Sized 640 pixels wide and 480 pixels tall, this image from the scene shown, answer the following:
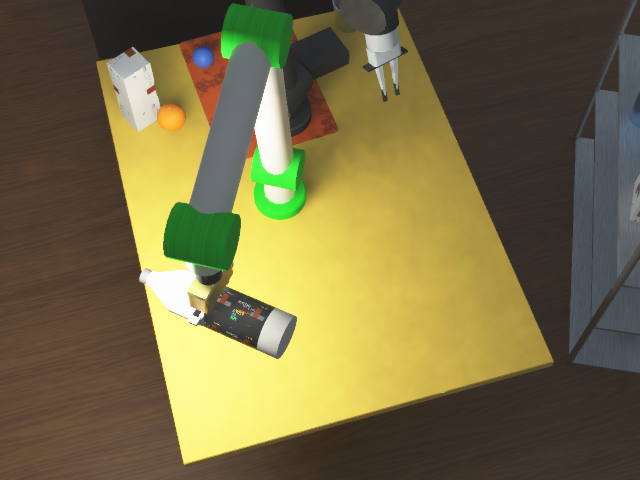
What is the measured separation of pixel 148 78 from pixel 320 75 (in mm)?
468

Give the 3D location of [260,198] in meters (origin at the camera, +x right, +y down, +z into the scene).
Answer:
(-0.143, -0.100, 2.231)

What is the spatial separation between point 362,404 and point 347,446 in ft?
2.039

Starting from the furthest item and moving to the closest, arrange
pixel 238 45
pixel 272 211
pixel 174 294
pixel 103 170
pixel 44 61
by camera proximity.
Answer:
pixel 44 61
pixel 103 170
pixel 272 211
pixel 174 294
pixel 238 45

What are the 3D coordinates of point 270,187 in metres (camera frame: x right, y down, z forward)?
(-0.116, -0.123, 2.171)

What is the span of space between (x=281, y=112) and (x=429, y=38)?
1616mm

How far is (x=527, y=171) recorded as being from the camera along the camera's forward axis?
3.054m

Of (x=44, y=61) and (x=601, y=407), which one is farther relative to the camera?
(x=44, y=61)

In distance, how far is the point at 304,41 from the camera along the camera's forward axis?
2.453m

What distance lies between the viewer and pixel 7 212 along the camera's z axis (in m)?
2.963

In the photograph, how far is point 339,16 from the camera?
97.57 inches

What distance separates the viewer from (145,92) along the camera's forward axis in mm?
2274

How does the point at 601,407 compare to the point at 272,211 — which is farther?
the point at 601,407

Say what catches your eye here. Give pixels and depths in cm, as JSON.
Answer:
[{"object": "box", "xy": [134, 88], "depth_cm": 223.4}]

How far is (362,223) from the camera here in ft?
7.346

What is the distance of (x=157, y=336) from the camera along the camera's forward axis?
209.0 centimetres

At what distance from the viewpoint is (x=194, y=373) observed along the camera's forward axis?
2.048m

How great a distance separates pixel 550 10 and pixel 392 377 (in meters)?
1.905
